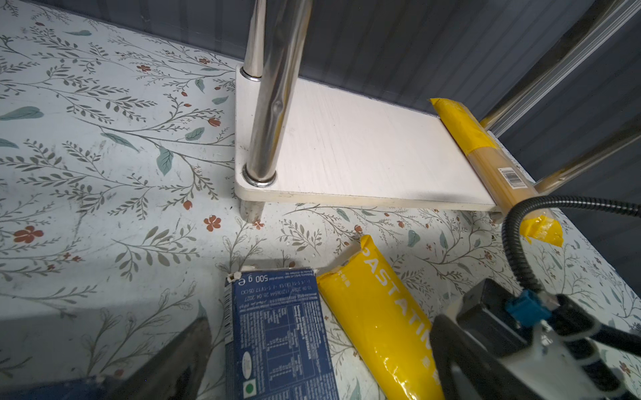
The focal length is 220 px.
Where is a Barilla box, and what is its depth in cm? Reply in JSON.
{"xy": [277, 347], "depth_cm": 16.2}
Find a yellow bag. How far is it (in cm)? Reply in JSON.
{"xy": [384, 321], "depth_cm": 20.8}
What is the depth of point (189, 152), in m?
0.27
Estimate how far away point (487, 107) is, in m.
0.71
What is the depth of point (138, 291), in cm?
17.7
